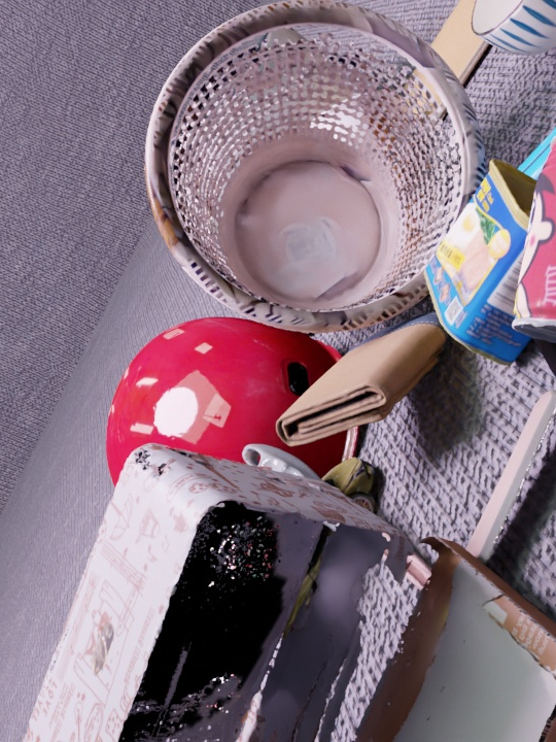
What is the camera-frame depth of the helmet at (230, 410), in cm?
76.1
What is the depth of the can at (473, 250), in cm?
55.8
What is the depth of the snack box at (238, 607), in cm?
61.4
